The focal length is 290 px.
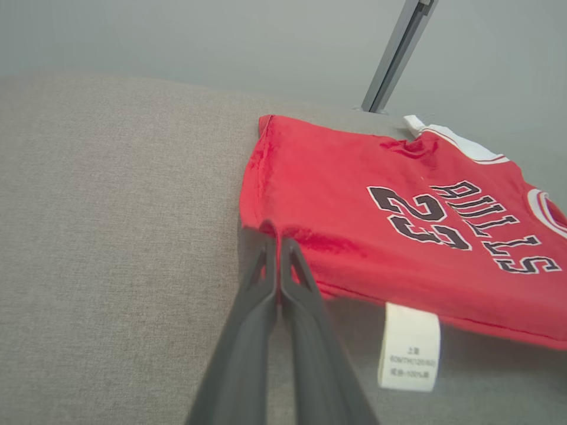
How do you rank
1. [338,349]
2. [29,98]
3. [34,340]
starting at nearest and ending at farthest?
[338,349], [34,340], [29,98]

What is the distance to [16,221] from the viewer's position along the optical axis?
8.87 inches

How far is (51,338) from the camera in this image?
178mm

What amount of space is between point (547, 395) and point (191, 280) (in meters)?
0.314

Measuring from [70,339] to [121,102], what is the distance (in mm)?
300

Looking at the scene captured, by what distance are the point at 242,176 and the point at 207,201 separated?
5.1cm

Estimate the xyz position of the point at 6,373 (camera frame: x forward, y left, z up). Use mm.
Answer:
(162, 168, -98)

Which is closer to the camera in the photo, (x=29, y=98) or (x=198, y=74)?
(x=29, y=98)

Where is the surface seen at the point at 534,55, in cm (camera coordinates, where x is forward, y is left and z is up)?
(70.4, -62.9, 39.6)

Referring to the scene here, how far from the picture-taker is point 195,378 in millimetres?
180

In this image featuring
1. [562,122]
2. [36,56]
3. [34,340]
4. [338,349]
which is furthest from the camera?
[562,122]

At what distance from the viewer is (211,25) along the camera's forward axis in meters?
0.615

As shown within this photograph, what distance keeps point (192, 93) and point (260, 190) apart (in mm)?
241

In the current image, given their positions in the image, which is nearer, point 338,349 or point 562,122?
point 338,349

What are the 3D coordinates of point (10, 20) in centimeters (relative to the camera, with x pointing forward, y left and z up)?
(56.1, 55.1, 39.0)

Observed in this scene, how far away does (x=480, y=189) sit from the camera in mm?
351

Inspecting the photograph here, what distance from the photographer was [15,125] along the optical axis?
1.006ft

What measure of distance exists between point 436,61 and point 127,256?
81.6 cm

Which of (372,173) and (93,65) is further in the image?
(93,65)

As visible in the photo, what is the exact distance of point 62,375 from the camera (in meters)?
0.166

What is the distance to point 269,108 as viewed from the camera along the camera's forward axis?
42.7 cm

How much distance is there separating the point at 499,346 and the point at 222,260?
25.7 centimetres

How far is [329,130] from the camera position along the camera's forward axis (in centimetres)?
38.1
